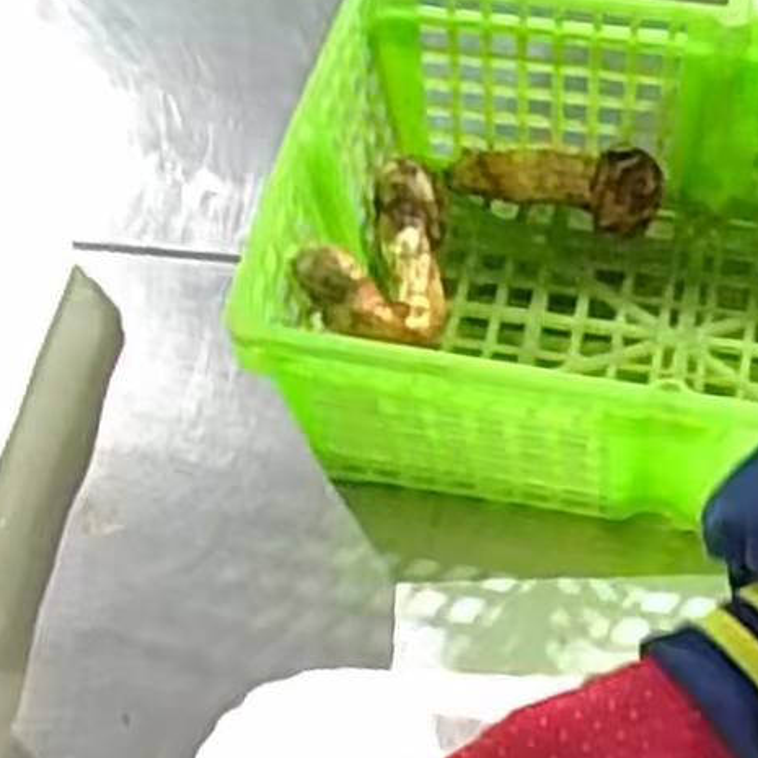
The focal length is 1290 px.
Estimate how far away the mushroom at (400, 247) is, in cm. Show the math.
Edge pixels: (390, 159), (390, 343)
True size ~ 8.1 cm
Apparent size = 343 - 159 = 184 px
Distance from the camera = focal length * true size / apparent size = 1290 * 8.1 / 184 = 56.8 cm
